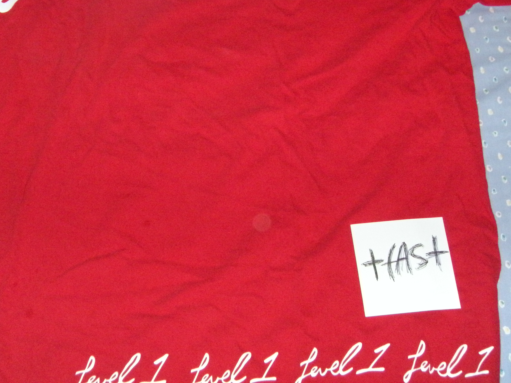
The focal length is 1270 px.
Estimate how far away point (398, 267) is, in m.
1.218
